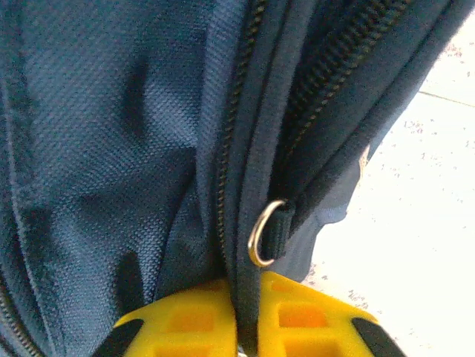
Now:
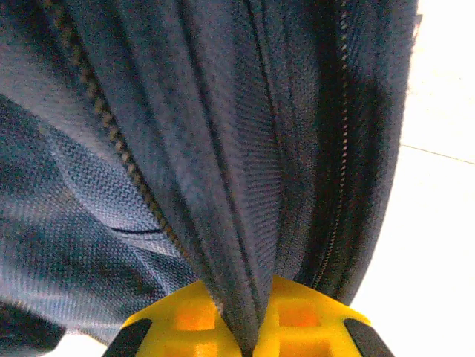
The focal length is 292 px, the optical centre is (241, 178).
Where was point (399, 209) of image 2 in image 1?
[398, 158]
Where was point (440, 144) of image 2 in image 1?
[447, 86]
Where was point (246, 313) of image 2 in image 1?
on the gripper
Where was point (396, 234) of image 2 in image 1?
[393, 184]
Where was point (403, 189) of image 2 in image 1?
[403, 136]
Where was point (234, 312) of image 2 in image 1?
on the gripper
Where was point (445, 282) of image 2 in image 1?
[440, 232]
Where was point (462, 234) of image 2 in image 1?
[461, 183]
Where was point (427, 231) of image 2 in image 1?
[425, 181]
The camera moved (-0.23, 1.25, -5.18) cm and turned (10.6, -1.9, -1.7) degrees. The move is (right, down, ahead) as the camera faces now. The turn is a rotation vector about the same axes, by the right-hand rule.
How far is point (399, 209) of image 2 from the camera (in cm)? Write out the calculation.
Same point in image 1: (398, 158)
Lens distortion: small
Corrected for the turn = (398, 158) rotated by (-10.6, 1.9, 1.7) degrees = (411, 217)
Shift in x = 411 − 399 = 12 px
Pixels from centre = 411 − 241 = 170 px
Depth = (focal length × move right − pixels from centre × move ahead) / shift = (292 × (-0.23) − 170 × (-5.18)) / 12 = (-67.16 − (-880.6)) / 12 = 813.44 / 12 = 67.8 cm
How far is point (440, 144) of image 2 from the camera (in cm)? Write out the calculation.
Same point in image 1: (447, 86)
Lens distortion: small
Corrected for the turn = (447, 86) rotated by (-10.6, 1.9, 1.7) degrees = (455, 147)
Shift in x = 455 − 440 = 15 px
Pixels from centre = 455 − 241 = 214 px
Depth = (focal length × move right − pixels from centre × move ahead) / shift = (292 × (-0.23) − 214 × (-5.18)) / 15 = (-67.16 − (-1108.52)) / 15 = 1041.36 / 15 = 69.4 cm
